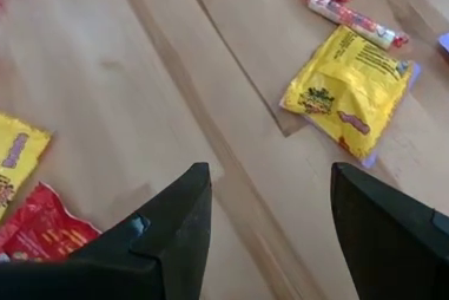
For someone facing the lens head-on, which arm, right or left, could reach the yellow sour-candy packet at (x=349, y=86) without crossing their body? -> Left
Should a rope on the red packet at (x=43, y=233) be pulled leftwards to centre it in the frame? -> No
Which direction word would guide someone correctly about where the yellow sour-candy packet at (x=349, y=86) is relative to the red packet at (x=43, y=233), right or left? -> Right
